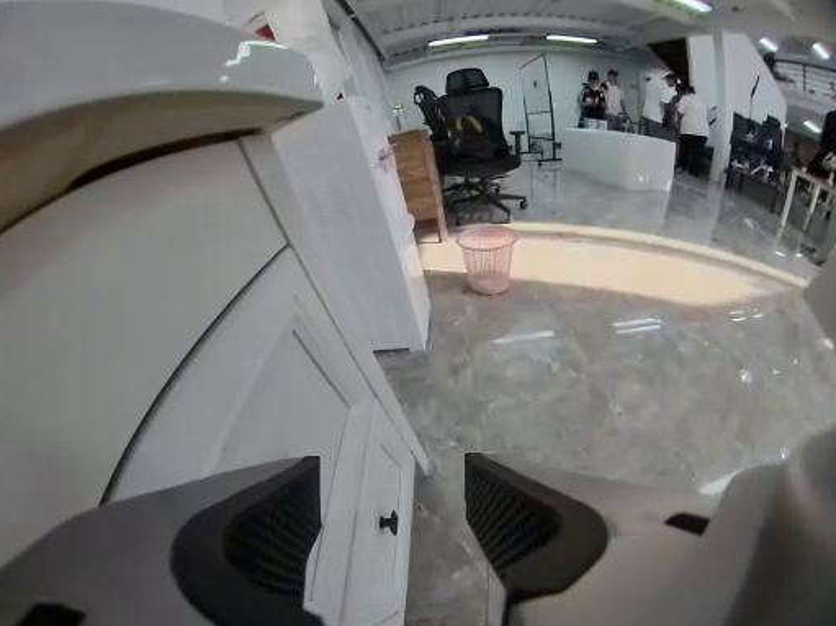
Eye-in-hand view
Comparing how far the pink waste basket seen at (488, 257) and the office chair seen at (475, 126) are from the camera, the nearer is the pink waste basket.
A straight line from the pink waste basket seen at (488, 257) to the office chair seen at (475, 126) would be 144.1 centimeters long.
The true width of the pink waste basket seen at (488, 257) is 20.8 centimeters.
